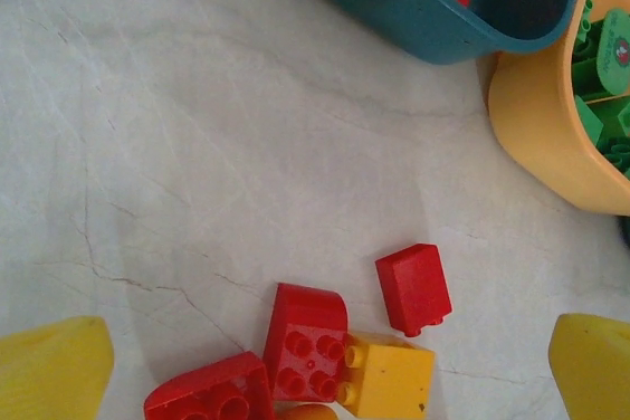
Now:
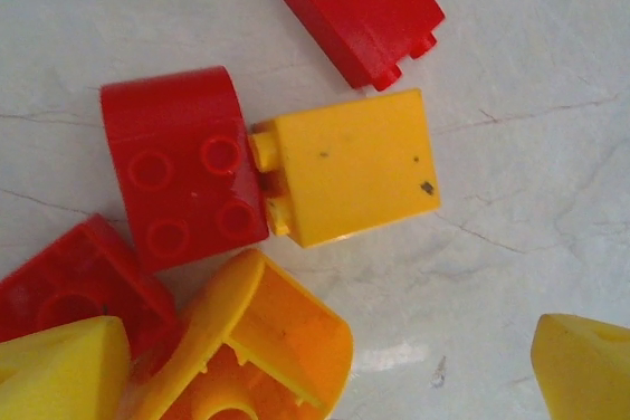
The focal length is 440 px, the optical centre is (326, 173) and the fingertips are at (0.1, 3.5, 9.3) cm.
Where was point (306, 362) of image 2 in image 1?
out of view
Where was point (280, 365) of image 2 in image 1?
out of view
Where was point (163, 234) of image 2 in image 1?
[289, 381]
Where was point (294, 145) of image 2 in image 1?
[372, 361]
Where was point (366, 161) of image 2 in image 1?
[400, 382]
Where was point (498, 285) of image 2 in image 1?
out of view
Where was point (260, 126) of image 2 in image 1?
[356, 341]
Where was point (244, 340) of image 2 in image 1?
out of view
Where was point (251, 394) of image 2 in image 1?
out of view
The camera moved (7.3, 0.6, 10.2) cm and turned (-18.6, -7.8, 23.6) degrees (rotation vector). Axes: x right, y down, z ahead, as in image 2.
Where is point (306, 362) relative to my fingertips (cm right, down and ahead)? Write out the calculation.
In image 1: out of view, so can't triangulate
Estimated depth ≈ 10.1 cm
Right of the camera = (x - centre x) × depth / focal length = (306 - 326) × 10.1 / 440 = -0.5 cm
Down from the camera = (y - centre y) × depth / focal length = (362 - 173) × 10.1 / 440 = 4.3 cm
Offset = (right, down, depth) - fingertips = (-0.5, 4.3, 10.1) - (0.1, 3.5, 9.3) = (-0.6, 0.8, 0.8) cm
Would the fingertips close on that exact spot? maybe
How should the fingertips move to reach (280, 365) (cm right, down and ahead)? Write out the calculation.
In image 1: out of view, so can't triangulate
Estimated depth ≈ 9.2 cm
Right of the camera = (x - centre x) × depth / focal length = (280 - 326) × 9.2 / 440 = -1.0 cm
Down from the camera = (y - centre y) × depth / focal length = (365 - 173) × 9.2 / 440 = 4.0 cm
Offset = (right, down, depth) - fingertips = (-1.0, 4.0, 9.2) - (0.1, 3.5, 9.3) = (-1.1, 0.5, -0.1) cm
Would the fingertips close on that exact spot? yes
